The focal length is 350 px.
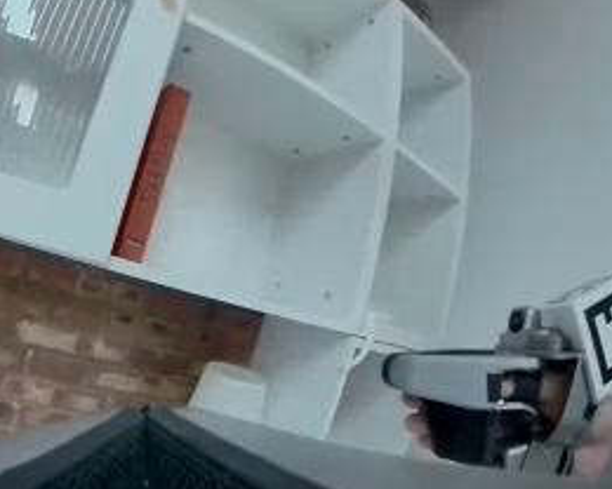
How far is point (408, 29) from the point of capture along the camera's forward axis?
2.437 ft

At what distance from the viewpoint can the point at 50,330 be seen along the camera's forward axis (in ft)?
1.706

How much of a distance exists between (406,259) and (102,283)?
2.206ft

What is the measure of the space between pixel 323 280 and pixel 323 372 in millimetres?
154

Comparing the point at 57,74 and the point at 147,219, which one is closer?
the point at 57,74

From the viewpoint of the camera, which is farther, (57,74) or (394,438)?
(394,438)

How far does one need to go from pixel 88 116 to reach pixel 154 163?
133mm

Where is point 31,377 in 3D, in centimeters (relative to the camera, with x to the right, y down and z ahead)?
(-48.0, 26.0, 49.5)

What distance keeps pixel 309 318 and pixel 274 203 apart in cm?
31.9

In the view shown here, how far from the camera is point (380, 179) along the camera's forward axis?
62.9 cm

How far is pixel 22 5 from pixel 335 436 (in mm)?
996

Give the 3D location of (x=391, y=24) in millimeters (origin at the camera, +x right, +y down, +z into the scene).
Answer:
(198, -425, 692)

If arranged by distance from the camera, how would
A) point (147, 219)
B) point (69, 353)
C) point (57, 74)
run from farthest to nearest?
1. point (69, 353)
2. point (147, 219)
3. point (57, 74)

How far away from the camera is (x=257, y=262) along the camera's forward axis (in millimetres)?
743

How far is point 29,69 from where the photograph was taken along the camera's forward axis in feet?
0.838

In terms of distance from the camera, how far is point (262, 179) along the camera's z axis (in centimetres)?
74.6

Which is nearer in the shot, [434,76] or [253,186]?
[253,186]

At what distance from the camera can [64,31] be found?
10.90 inches

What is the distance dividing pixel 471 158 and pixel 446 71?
43.1 cm

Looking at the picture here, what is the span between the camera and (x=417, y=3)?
1.396 metres

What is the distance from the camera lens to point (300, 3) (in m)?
0.706

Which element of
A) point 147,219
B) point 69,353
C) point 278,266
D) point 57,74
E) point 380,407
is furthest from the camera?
point 380,407

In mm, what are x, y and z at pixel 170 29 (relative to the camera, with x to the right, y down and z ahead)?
(-133, -249, 350)
